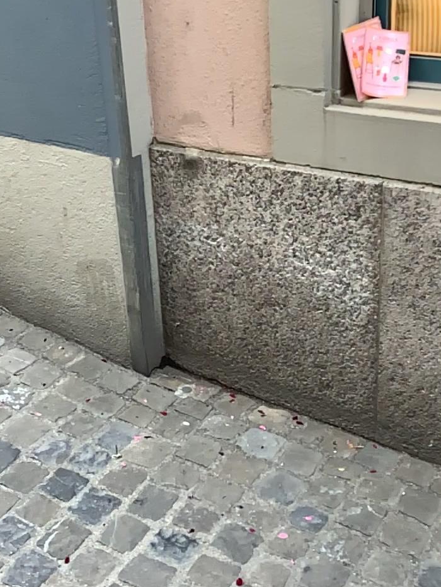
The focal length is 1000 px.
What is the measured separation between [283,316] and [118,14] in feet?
2.64

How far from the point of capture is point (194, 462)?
2354 mm

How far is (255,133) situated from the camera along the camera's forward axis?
2292 mm

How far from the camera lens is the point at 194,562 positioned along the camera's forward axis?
81.8 inches

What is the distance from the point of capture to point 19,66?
2460mm

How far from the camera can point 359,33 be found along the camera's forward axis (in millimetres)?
2092

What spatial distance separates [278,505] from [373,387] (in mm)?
365

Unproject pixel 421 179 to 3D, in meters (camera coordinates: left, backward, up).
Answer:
(-0.42, -2.10, 0.24)

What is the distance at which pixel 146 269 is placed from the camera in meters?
2.56

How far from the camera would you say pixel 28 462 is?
2.33m

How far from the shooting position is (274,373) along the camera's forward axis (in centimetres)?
251

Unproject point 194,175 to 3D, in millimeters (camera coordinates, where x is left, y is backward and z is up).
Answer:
(64, -2420, 286)

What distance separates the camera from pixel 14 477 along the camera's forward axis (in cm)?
228

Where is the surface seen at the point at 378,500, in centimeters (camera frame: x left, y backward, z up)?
(-35, -225, -46)
